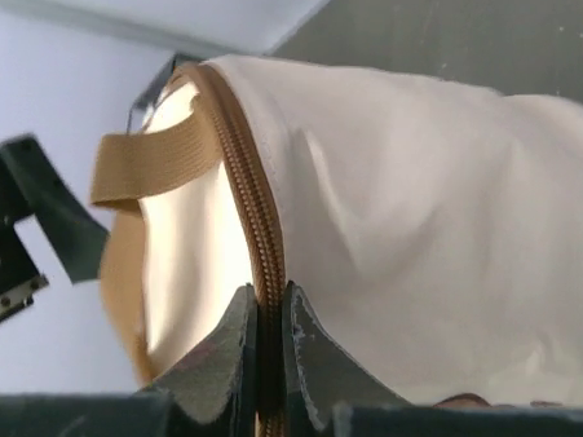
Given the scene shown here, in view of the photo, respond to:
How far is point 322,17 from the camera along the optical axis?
777 mm

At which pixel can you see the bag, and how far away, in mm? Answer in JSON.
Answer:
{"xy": [455, 235], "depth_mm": 175}

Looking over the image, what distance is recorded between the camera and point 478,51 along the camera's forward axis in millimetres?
469

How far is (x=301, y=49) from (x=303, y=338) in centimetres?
79.2

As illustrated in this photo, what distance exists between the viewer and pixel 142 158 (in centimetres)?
17.1

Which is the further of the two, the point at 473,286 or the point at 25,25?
the point at 25,25

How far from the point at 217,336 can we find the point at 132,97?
90.3 centimetres

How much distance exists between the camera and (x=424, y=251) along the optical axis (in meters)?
0.17

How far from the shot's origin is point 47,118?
861 mm

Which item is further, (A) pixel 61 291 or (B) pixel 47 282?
(A) pixel 61 291

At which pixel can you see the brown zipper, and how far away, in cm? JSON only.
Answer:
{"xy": [251, 202], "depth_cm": 12.7}

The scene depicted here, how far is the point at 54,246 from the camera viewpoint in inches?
12.32

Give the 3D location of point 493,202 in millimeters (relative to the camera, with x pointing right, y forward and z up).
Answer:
(73, 184, 6)

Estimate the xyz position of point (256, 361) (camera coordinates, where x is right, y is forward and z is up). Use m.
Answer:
(-0.006, 0.089, -0.025)

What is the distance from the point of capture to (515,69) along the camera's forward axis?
42.8cm

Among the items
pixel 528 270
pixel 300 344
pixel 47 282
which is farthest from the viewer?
pixel 47 282

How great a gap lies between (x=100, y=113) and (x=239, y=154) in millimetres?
853

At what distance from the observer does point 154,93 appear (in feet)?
2.08

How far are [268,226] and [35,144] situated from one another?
25.4cm
